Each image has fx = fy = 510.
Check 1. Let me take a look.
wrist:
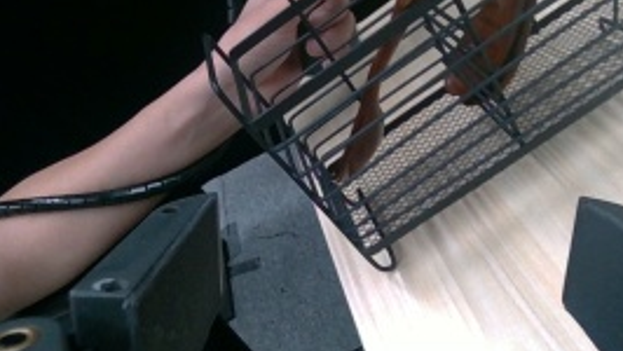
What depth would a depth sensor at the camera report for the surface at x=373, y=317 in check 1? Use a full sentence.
Along the camera's viewing axis, the surface at x=373, y=317 in check 1 is 27.7 cm out.
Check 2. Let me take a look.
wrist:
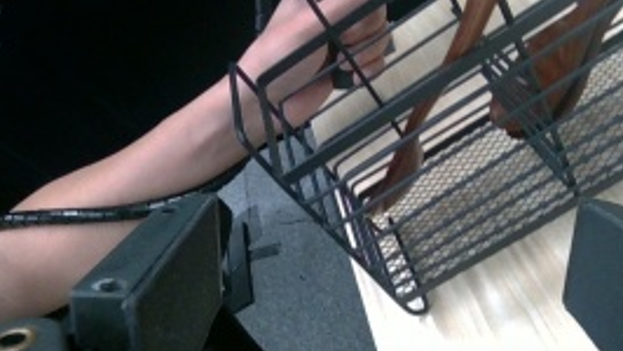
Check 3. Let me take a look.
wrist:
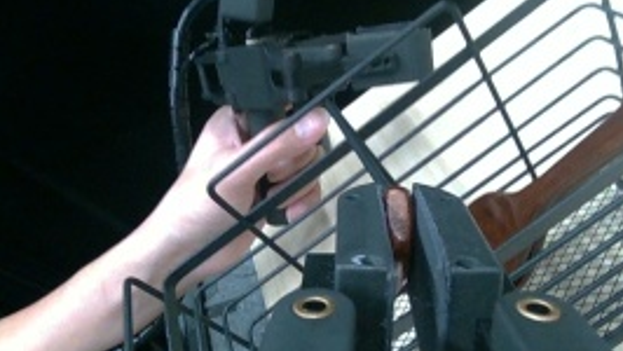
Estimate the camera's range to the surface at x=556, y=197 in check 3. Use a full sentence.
Relative to the camera, the surface at x=556, y=197 in check 3 sits at a depth of 16.4 cm.
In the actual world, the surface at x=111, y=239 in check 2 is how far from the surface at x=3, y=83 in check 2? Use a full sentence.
From the surface at x=111, y=239 in check 2 to the surface at x=3, y=83 in check 2 it is 86.4 cm.
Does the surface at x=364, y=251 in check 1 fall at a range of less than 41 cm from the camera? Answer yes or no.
Yes.
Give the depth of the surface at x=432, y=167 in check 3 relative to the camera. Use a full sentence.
Looking through the camera, the surface at x=432, y=167 in check 3 is about 33.9 cm away.
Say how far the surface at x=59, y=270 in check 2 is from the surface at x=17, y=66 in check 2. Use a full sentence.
Measured point to point, the surface at x=59, y=270 in check 2 and the surface at x=17, y=66 in check 2 are 84.9 cm apart.
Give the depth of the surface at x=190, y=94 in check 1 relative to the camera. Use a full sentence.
The depth at the surface at x=190, y=94 in check 1 is 36.1 cm.
